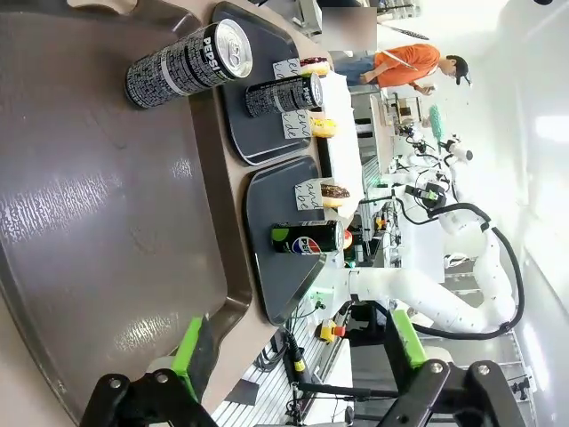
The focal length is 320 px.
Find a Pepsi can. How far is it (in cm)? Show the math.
Pixel: (313, 237)
Edges: (271, 237), (342, 237)
Span in the image = 342 − 271 = 71 px
Actual span ≈ 11.7 cm
Depth = focal length × actual span / span in the image = 320 × 11.7 / 71 = 52.7 cm
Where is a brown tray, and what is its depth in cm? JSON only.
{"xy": [111, 264], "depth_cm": 25.0}
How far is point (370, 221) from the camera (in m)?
2.687
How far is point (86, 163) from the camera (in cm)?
22.6
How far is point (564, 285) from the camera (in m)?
2.572
